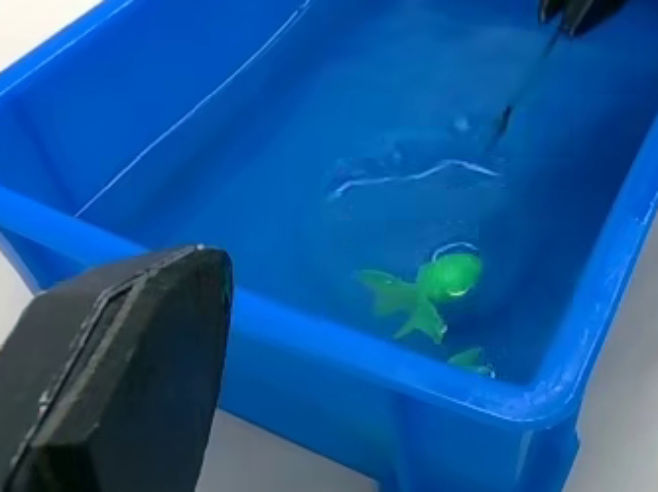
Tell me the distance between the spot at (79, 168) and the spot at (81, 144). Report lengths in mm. 8
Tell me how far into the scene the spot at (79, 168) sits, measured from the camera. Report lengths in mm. 263
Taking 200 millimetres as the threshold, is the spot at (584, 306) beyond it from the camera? No.
